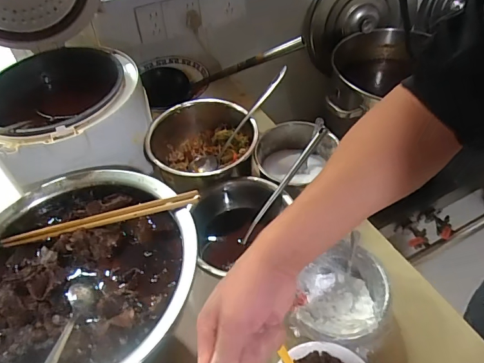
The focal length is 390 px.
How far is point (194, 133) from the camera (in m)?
0.65
